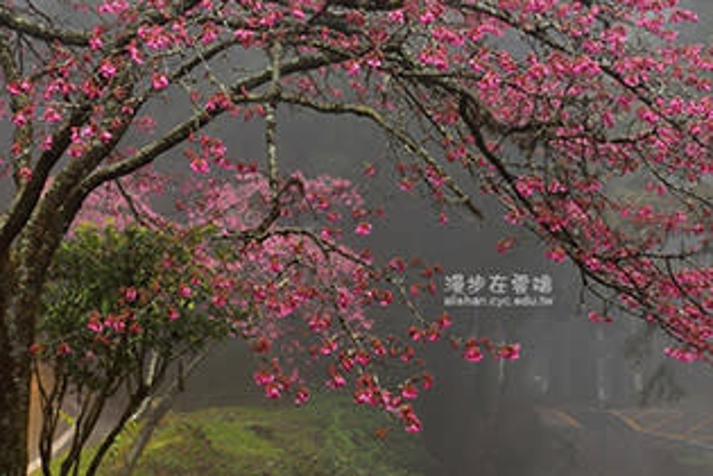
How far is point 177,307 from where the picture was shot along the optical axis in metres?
6.55

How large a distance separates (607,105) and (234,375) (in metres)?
21.2

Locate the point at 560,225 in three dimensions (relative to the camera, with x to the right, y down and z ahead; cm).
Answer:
(152, -11, 641)

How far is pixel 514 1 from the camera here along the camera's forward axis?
6617mm

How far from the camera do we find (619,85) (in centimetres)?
701

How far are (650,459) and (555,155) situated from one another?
108ft

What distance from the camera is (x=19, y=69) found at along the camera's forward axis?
8301 mm

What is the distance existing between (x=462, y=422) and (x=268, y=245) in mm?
17233

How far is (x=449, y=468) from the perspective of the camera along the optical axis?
86.5ft

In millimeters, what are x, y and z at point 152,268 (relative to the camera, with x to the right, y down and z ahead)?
(-1736, 261, 6771)

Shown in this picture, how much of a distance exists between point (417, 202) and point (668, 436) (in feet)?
76.4

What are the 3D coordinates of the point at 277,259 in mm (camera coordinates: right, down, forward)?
(-649, 169, 6541)

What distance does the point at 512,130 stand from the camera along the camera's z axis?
21.4ft

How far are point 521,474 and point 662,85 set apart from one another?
85.5ft

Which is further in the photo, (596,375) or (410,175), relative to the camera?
(596,375)

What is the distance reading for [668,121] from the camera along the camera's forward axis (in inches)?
249

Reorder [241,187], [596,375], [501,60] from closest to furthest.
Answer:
[501,60]
[241,187]
[596,375]

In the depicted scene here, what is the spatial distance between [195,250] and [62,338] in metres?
1.35

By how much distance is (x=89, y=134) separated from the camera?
5.77m

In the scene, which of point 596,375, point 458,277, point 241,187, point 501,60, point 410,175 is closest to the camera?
point 501,60

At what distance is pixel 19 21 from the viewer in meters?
7.34

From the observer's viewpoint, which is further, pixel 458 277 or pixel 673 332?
pixel 458 277

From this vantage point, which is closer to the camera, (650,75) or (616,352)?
(650,75)
